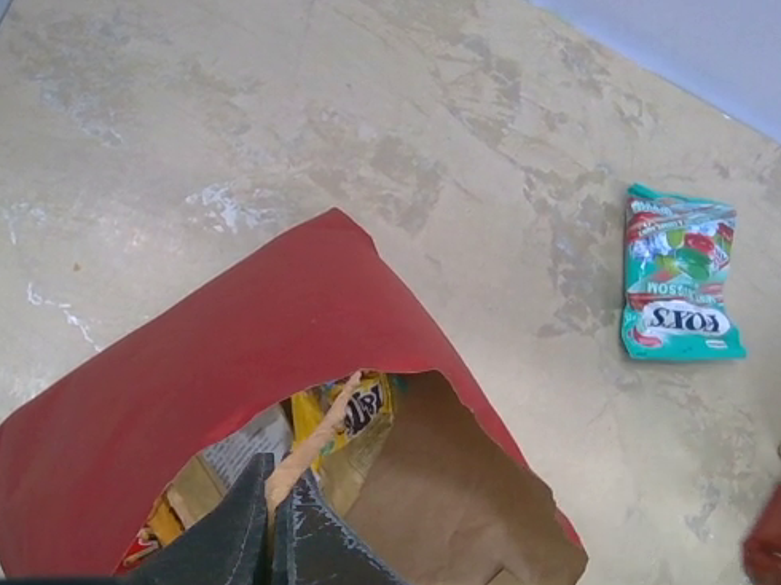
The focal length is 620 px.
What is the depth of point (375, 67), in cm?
57.6
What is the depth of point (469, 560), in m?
0.430
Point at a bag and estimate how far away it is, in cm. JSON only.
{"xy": [439, 490], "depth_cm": 45.3}
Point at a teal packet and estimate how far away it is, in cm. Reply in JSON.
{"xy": [679, 238], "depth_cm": 59.8}
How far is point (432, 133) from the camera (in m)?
0.583
